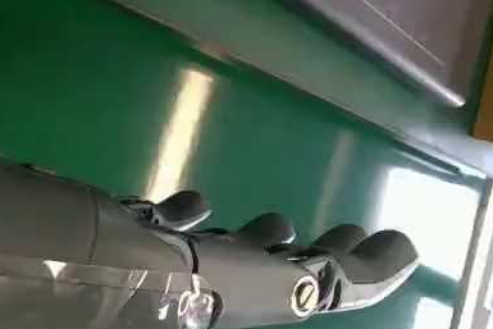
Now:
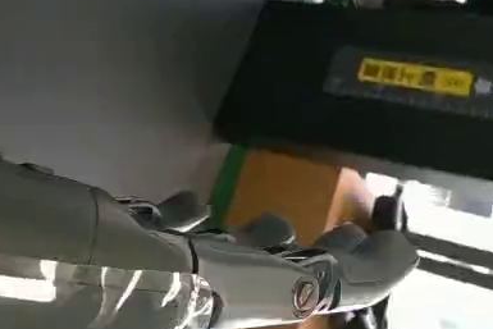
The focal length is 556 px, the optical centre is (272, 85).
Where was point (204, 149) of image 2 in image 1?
out of view
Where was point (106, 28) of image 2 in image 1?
out of view
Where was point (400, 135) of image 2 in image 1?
out of view
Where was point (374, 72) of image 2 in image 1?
out of view
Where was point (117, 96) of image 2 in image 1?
out of view
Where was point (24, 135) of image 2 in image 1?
out of view
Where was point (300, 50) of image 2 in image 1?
out of view
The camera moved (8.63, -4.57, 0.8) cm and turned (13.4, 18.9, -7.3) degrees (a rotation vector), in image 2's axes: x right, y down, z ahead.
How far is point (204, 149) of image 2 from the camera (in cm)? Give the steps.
In image 1: out of view, so can't triangulate
Depth ≈ 51.6 cm
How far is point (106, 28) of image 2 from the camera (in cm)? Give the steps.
In image 1: out of view, so can't triangulate
Depth ≈ 38.4 cm
